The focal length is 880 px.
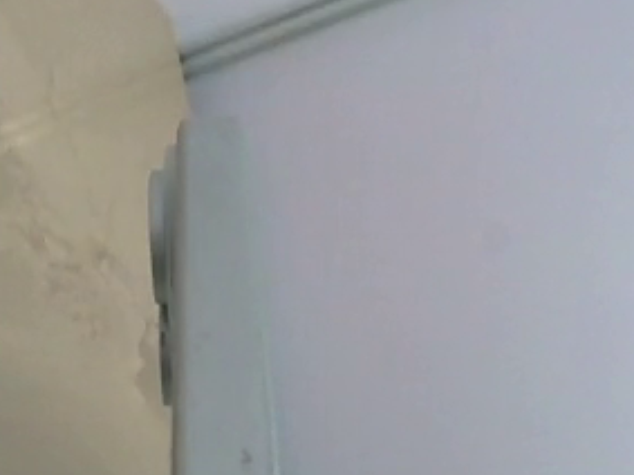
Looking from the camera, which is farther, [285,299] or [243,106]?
[243,106]

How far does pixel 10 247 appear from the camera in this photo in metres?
0.441

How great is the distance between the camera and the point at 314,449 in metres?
0.802

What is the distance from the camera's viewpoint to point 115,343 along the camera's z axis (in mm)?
529

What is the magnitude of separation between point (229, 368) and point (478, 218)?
30.33 inches

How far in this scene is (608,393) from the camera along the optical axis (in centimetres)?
76.2

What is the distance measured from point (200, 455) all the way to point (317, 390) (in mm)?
753

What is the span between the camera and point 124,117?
0.678 m

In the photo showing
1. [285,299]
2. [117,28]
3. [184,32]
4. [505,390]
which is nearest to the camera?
[117,28]

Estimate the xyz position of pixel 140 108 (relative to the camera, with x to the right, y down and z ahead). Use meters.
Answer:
(-0.147, -0.106, 0.722)

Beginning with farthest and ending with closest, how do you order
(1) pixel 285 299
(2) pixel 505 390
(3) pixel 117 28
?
(1) pixel 285 299, (2) pixel 505 390, (3) pixel 117 28

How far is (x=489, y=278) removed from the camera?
815 millimetres

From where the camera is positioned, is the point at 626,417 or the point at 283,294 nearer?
the point at 626,417

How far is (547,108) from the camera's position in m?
0.850

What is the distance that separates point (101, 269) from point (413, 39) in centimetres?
47.9

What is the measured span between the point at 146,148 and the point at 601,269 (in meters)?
0.407

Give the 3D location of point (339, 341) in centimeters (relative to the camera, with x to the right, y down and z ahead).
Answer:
(2.0, 9.9, 82.8)

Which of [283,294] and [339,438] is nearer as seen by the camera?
[339,438]

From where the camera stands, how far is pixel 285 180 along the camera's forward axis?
2.926 feet

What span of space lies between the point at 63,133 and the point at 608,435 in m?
0.509

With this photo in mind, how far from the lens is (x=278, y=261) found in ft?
2.842

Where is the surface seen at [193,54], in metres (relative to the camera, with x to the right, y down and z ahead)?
(-0.134, -0.195, 0.948)

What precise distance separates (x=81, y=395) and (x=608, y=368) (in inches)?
19.03
